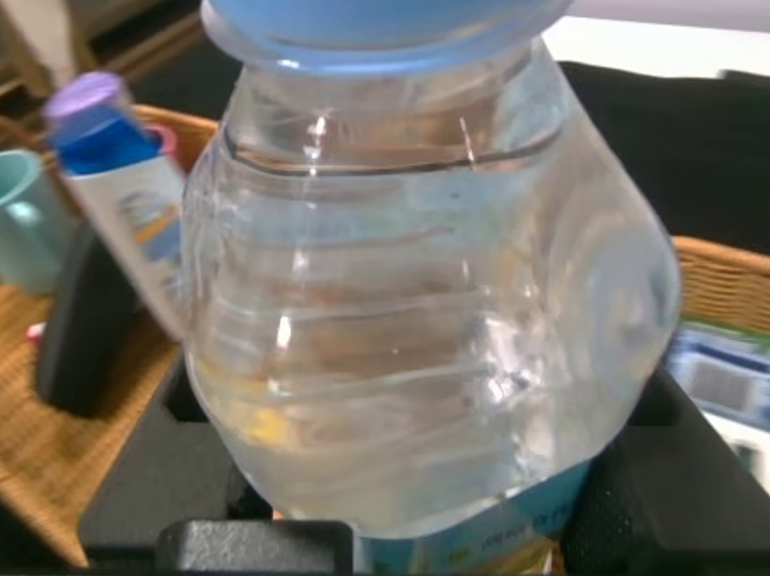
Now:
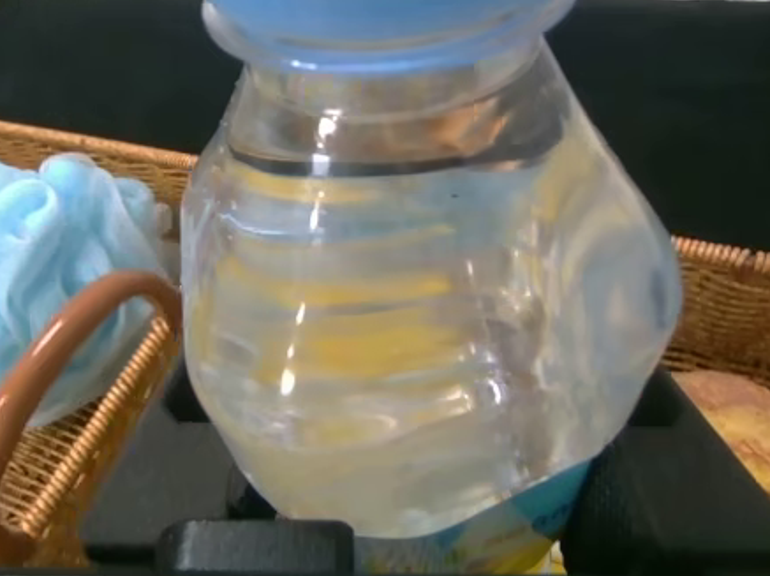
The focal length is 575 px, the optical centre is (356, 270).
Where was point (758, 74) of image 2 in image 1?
out of view
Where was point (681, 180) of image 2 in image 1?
out of view
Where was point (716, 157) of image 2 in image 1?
out of view
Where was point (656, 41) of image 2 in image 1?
out of view
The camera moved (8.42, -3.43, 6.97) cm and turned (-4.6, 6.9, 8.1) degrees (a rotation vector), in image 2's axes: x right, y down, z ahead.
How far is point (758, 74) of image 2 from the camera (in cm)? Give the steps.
Match in image 1: out of view, so can't triangulate
Depth ~ 37.7 cm
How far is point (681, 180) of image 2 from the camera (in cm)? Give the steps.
Match in image 1: out of view, so can't triangulate
Depth ~ 33.3 cm
